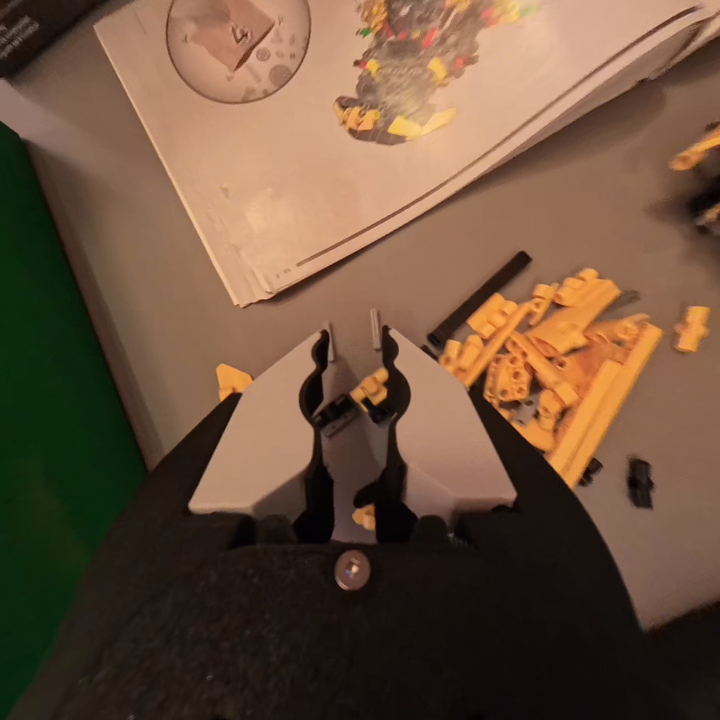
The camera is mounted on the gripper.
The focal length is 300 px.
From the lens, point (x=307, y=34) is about 17.4 cm away.
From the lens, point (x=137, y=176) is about 18.2 cm away.
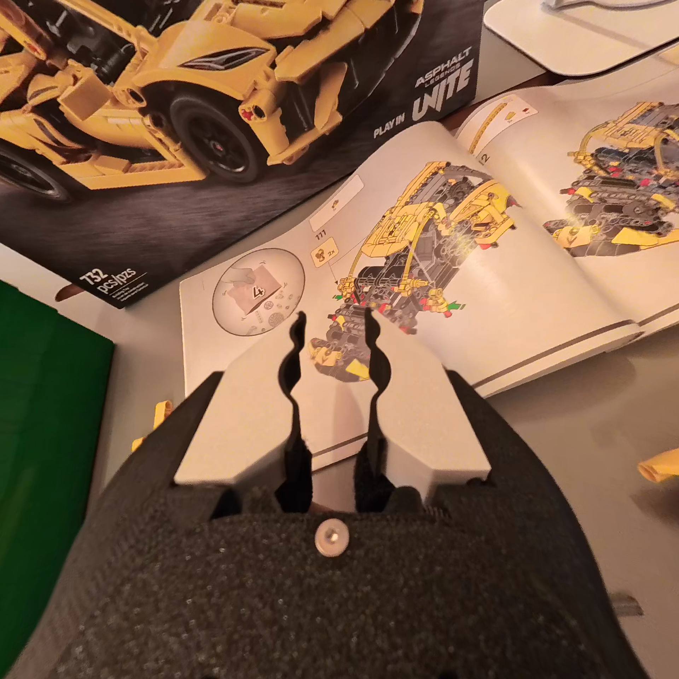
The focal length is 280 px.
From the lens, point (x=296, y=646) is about 3.9 cm away.
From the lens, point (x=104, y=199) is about 20.1 cm away.
